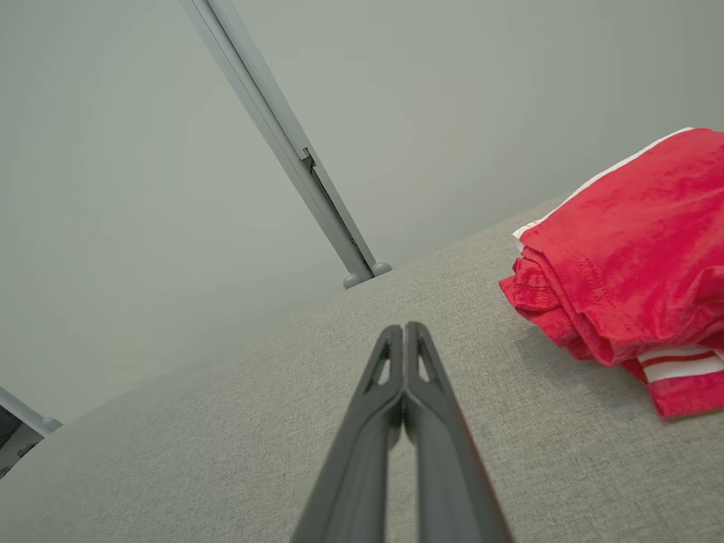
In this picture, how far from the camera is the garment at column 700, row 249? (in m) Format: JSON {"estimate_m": 0.162}
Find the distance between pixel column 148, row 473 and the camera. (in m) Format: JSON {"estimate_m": 0.321}
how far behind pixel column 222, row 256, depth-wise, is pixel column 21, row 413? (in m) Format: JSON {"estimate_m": 0.226}
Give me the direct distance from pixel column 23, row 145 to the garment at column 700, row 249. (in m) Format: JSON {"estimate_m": 0.981}
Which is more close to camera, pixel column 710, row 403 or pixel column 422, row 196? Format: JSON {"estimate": "pixel column 710, row 403"}
